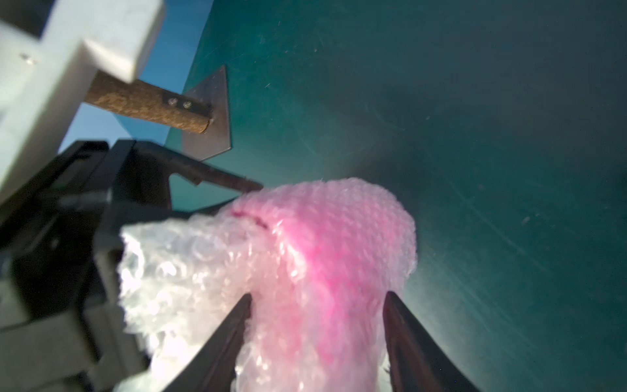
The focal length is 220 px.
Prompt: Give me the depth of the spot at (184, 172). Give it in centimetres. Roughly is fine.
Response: Close to 14 cm.

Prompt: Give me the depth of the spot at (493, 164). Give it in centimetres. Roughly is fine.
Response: Close to 18 cm.

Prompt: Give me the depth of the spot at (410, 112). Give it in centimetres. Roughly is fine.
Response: Close to 22 cm.

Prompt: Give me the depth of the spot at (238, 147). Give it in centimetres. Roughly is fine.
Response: Close to 36 cm.

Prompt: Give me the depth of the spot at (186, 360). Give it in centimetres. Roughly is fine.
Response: Close to 8 cm.

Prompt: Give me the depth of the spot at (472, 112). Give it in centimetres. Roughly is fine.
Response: Close to 19 cm.

